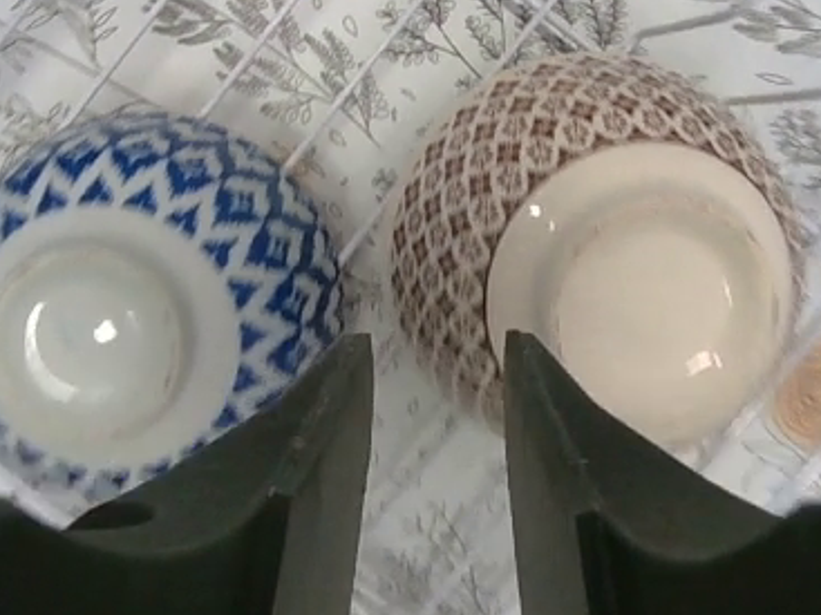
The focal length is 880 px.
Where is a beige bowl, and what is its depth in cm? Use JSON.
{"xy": [549, 112], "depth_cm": 21.5}
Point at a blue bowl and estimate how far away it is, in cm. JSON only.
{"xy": [142, 285], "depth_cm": 21.5}
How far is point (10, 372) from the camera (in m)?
0.22
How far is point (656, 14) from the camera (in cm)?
28.9
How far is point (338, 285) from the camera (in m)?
0.27
